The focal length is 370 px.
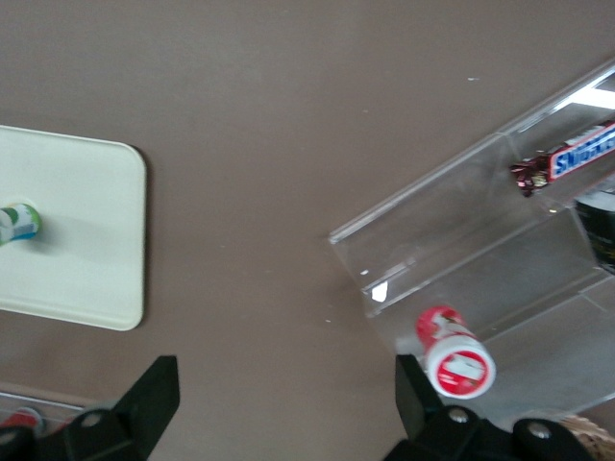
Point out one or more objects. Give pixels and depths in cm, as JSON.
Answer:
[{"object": "tray", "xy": [95, 240], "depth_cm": 51.1}, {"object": "red-lidded gum canister", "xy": [455, 352], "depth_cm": 31.7}]

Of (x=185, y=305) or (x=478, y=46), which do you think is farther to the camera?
(x=185, y=305)

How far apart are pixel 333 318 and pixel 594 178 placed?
1.173 ft

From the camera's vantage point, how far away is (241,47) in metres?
0.436

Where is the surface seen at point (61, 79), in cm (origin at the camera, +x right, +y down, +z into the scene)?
(-31.7, -19.3, 46.5)

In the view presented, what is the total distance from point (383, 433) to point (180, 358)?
0.321 metres

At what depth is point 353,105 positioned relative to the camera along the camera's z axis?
1.441ft

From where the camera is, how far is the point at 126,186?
0.488 metres

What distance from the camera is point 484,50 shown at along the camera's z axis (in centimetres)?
41.2

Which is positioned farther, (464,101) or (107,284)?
(107,284)

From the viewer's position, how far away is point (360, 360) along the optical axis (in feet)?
1.700

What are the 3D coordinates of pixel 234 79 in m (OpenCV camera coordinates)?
(-0.093, -0.183, 0.445)

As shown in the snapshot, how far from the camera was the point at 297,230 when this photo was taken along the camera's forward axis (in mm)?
482

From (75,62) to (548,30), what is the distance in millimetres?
558

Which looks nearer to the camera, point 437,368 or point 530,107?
point 437,368

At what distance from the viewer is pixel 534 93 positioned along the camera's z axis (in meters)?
0.417

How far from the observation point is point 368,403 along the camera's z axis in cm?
53.4

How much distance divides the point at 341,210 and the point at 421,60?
19.7 centimetres
